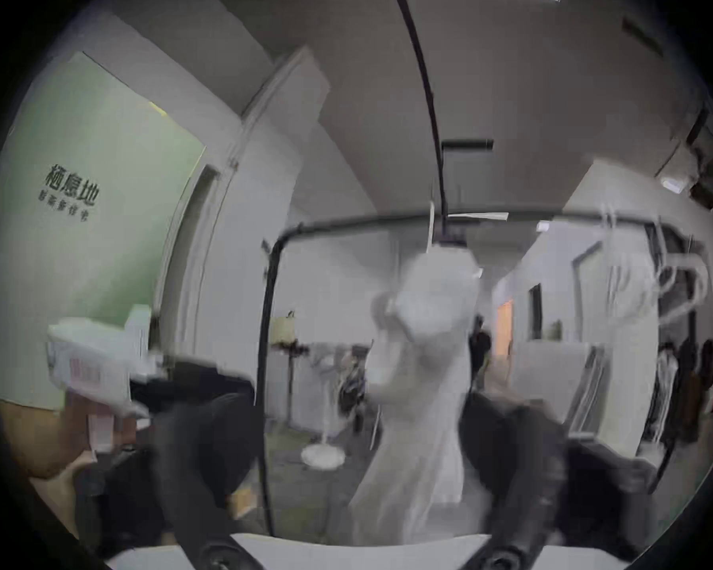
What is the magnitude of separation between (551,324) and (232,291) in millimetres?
4120

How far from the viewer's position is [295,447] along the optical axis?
1.702 m

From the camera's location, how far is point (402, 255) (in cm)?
843.9

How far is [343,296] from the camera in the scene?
4868mm

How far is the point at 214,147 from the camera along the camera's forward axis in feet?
4.639

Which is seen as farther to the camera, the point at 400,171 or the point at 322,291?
the point at 400,171

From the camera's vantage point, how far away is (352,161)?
16.653 ft

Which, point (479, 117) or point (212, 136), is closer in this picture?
point (212, 136)

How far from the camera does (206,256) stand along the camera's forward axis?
1520 millimetres

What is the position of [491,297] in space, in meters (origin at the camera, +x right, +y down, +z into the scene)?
(3.821, 0.345, 5.626)

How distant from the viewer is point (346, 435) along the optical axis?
2.091 meters

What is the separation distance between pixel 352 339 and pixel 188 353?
4.207 meters

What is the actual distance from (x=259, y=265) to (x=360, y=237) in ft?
12.371

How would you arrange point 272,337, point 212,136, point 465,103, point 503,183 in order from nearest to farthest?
point 212,136, point 272,337, point 465,103, point 503,183

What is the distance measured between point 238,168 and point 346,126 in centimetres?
331.5

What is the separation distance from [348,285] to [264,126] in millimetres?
3702

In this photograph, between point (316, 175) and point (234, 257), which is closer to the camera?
point (234, 257)

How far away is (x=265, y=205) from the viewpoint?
2.065 meters

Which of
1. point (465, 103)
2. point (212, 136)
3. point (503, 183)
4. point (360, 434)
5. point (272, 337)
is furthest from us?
point (503, 183)

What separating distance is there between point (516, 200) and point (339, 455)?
705.4 centimetres

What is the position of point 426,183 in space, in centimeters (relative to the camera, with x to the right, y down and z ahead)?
(184.3, -272.6, 546.6)

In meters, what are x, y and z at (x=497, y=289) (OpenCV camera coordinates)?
(3.945, 0.105, 5.506)

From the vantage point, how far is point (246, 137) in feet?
5.603
